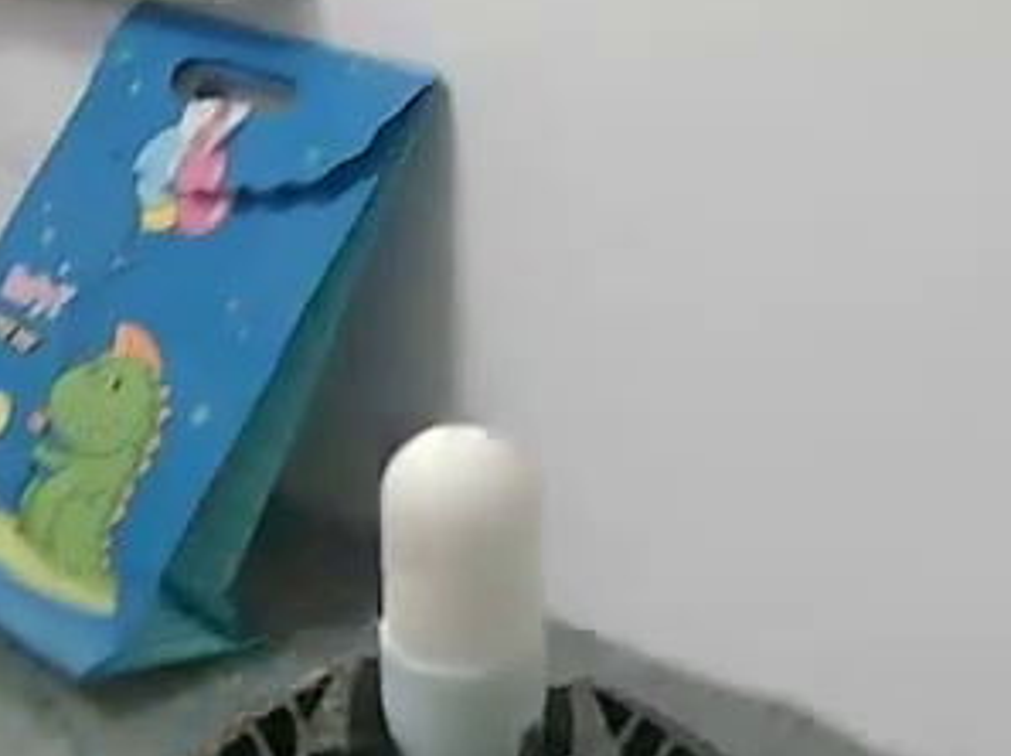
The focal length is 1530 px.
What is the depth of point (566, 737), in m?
0.12
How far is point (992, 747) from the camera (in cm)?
51.8
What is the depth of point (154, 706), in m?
0.57
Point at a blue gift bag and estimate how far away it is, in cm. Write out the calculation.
Pixel: (90, 437)
Edges: (20, 638), (228, 26)
Span in the image = √((228 − 20)² + (638 − 26)²) = 646 px
Physical span ≈ 25.7 cm
Depth = focal length × physical span ÷ span in the image = 1530 × 25.7 ÷ 646 = 60.9 cm
